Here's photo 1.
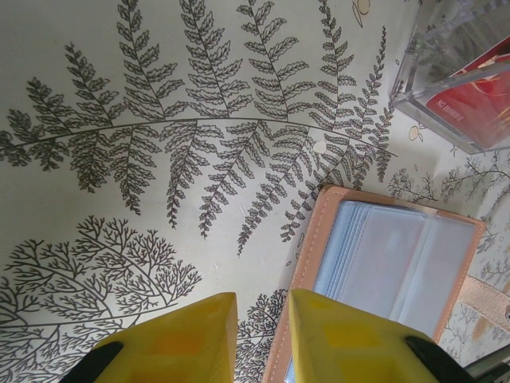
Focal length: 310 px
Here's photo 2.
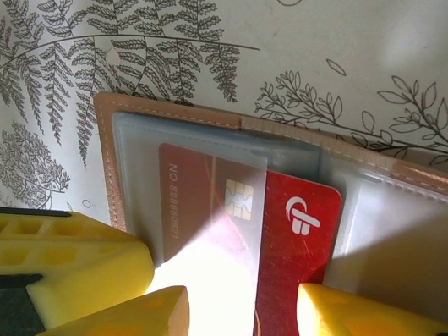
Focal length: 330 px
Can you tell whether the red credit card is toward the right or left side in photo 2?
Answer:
right
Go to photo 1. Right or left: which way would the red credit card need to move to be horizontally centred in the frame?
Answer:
left
